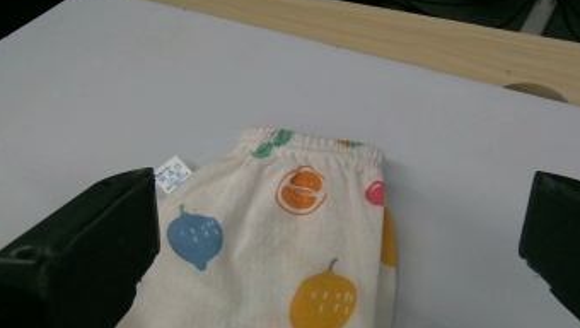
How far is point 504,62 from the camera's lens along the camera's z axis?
0.959 feet

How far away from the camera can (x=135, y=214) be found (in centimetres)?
7.4

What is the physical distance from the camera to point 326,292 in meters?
0.175

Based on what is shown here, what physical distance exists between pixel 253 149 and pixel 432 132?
115 millimetres

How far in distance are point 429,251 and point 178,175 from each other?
15.8 centimetres

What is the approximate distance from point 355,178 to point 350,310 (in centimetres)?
6.3

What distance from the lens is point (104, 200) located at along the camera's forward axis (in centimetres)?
6.9

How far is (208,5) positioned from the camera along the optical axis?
45.5cm

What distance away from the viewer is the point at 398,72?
0.277 m

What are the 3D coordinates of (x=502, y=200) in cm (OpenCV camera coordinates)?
(11.5, 2.0, 19.7)

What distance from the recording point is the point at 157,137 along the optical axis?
287 millimetres

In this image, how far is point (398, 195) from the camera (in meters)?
0.212

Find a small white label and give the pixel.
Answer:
(171, 175)

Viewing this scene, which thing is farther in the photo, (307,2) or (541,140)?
(307,2)

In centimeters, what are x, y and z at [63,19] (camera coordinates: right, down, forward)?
(-28.1, -18.0, 46.2)

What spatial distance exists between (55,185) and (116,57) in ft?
0.529

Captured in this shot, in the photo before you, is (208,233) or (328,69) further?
(328,69)

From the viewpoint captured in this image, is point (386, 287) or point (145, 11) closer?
point (386, 287)

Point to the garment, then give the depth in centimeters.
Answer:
(297, 236), 19.1 centimeters
